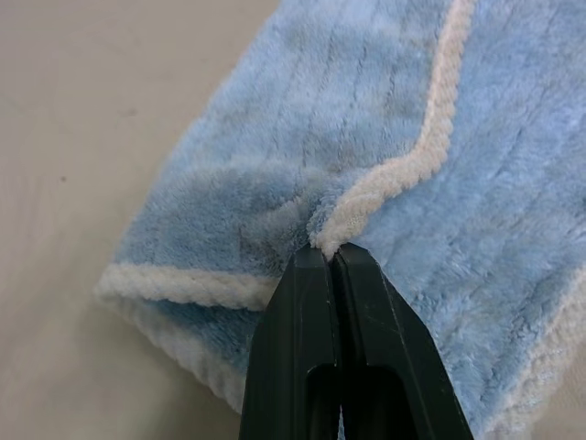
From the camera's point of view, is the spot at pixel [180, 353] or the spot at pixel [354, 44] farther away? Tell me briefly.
Probably the spot at pixel [354, 44].
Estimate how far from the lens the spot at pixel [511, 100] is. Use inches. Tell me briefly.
Around 4.6 in.
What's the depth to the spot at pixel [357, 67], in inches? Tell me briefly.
Close to 5.0 in.
